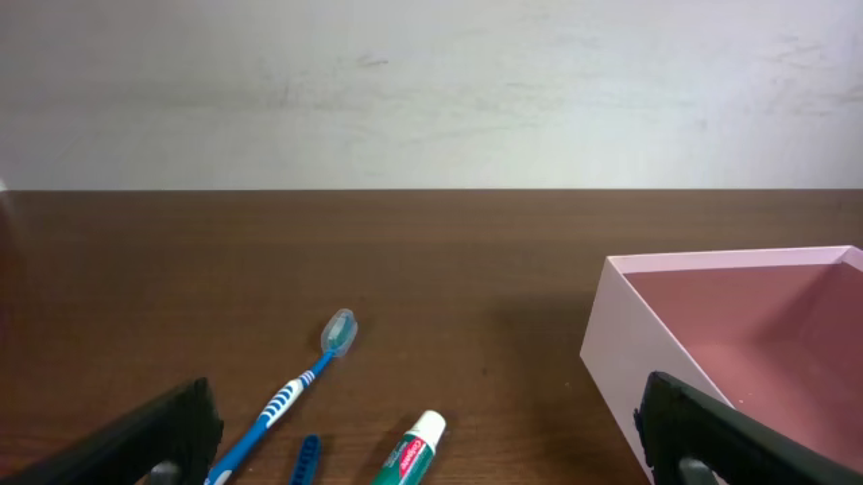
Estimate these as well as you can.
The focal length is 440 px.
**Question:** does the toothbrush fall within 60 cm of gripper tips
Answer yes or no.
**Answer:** Yes

